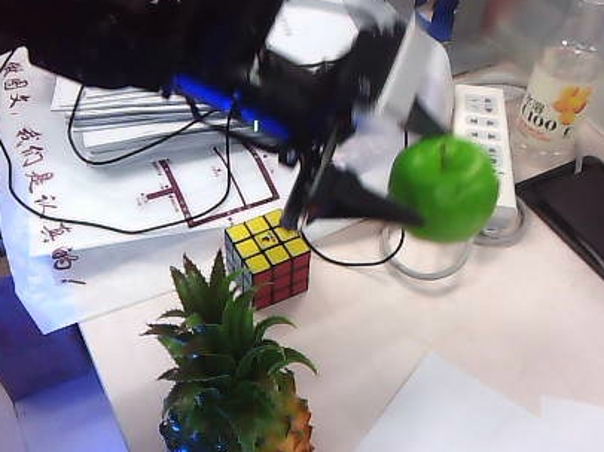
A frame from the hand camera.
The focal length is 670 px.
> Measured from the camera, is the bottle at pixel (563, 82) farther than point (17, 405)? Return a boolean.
false
